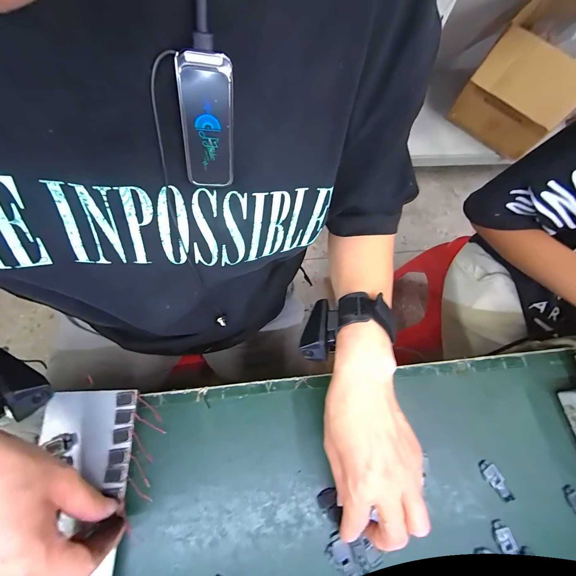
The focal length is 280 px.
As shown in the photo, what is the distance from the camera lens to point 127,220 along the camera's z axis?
0.607 feet

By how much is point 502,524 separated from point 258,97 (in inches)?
16.59

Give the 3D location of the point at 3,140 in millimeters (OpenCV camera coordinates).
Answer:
(-142, -74, 138)

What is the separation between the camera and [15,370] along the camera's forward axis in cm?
23.2

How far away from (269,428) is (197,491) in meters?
0.09

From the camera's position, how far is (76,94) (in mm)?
131

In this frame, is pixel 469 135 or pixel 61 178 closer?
pixel 61 178

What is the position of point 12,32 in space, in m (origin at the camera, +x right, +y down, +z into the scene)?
(-0.111, -0.103, 0.112)

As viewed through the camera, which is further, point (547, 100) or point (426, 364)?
point (547, 100)

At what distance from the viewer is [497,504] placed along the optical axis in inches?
10.95

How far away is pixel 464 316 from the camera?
55.8cm

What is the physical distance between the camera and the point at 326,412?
0.804ft

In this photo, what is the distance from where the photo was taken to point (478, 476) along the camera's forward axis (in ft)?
0.94

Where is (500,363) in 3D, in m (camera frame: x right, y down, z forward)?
(0.252, 0.090, 0.329)

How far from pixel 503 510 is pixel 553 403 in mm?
133

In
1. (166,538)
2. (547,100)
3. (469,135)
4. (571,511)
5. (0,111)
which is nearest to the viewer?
(0,111)

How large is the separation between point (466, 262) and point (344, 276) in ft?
1.43

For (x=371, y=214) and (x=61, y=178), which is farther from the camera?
(x=371, y=214)

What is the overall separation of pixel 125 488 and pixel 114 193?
0.26m

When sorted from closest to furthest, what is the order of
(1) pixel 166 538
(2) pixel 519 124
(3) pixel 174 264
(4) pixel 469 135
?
(3) pixel 174 264, (1) pixel 166 538, (2) pixel 519 124, (4) pixel 469 135

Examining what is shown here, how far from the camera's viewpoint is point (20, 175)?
0.15 metres

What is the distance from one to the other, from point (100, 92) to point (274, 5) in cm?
9.4

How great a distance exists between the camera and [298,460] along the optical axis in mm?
280
